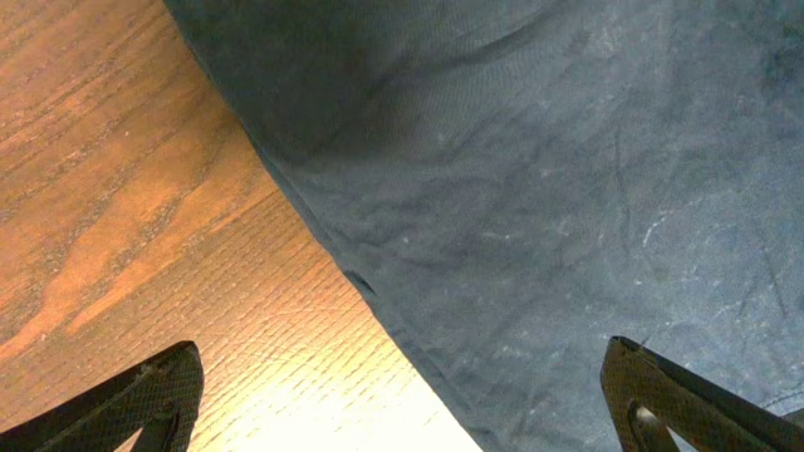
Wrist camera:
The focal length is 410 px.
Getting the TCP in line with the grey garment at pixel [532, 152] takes 6.8 centimeters right and 1.8 centimeters up.
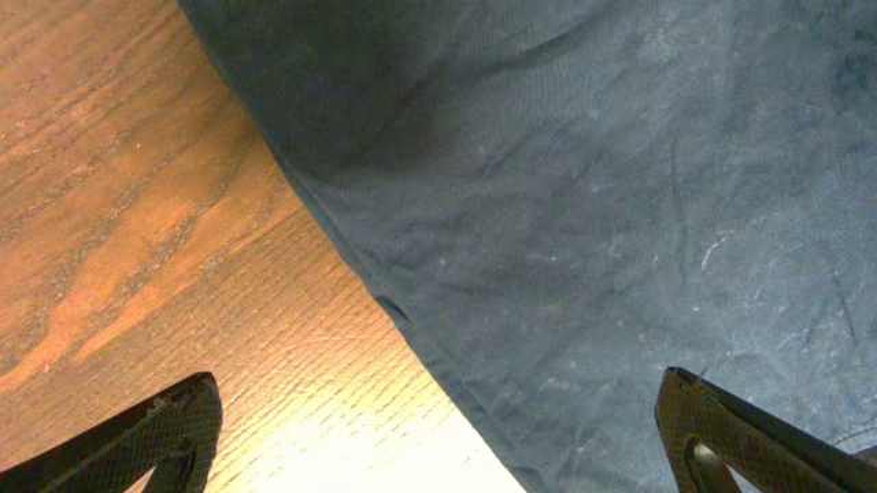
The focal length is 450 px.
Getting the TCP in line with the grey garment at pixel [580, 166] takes 6.8 centimeters right and 1.8 centimeters up.
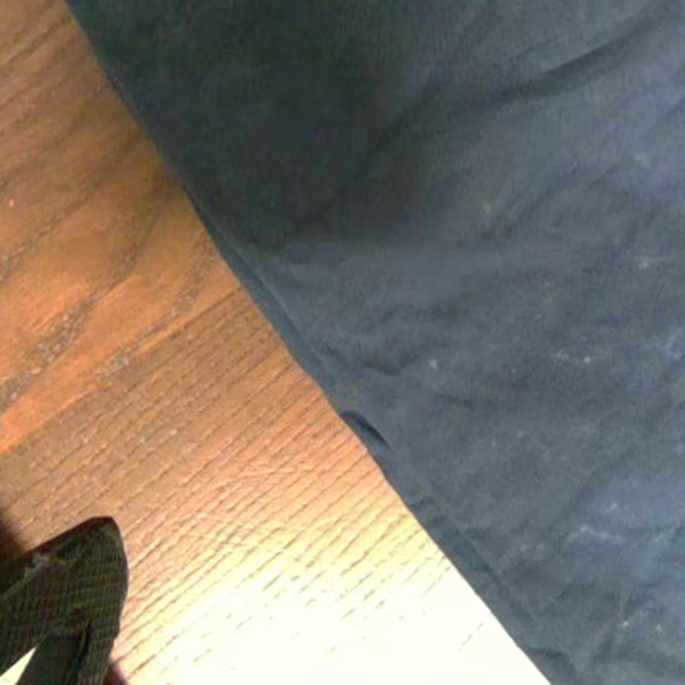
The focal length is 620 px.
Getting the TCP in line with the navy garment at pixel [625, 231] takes 6.8 centimeters right and 1.8 centimeters up.
